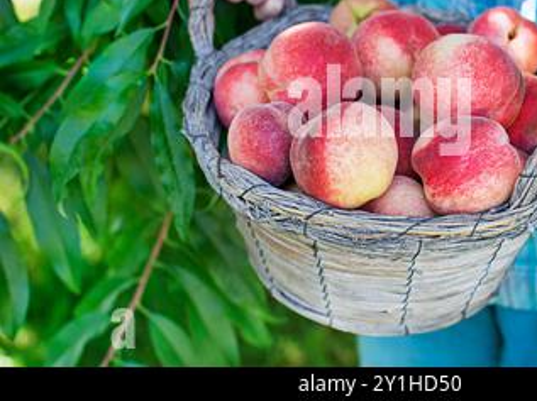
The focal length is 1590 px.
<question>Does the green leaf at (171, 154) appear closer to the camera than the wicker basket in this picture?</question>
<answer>no</answer>
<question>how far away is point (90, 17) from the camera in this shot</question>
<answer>119 cm</answer>
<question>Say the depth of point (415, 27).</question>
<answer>115 cm</answer>
